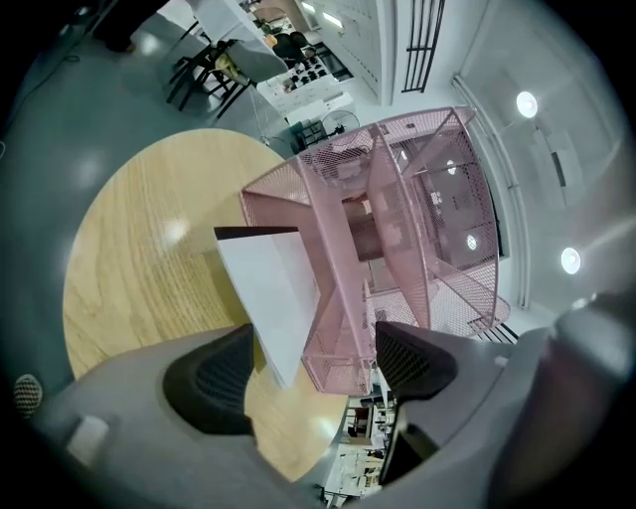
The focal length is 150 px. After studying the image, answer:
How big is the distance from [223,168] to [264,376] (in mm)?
217

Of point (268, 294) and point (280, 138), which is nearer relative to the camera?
point (268, 294)

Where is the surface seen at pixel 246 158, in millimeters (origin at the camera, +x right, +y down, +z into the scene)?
(-95, -130, 177)

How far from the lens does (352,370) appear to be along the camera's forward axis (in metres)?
0.158

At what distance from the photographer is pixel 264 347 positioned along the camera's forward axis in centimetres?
8.8

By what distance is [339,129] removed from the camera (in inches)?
94.75

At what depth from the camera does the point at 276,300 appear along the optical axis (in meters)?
0.110

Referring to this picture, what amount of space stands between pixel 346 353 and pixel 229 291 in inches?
5.66

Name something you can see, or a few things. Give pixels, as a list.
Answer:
- notebook [270, 290]

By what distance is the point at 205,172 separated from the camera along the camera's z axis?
0.113 metres

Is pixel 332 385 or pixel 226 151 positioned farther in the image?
pixel 332 385

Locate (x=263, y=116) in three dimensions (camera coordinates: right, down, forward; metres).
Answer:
(-0.822, -2.132, 1.806)

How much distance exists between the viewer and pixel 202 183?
109mm

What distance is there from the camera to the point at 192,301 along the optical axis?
84 millimetres

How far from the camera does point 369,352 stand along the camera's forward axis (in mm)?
149

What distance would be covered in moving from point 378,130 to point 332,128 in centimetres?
354.0

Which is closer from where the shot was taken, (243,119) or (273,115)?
(243,119)

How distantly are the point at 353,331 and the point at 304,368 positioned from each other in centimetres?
10.3
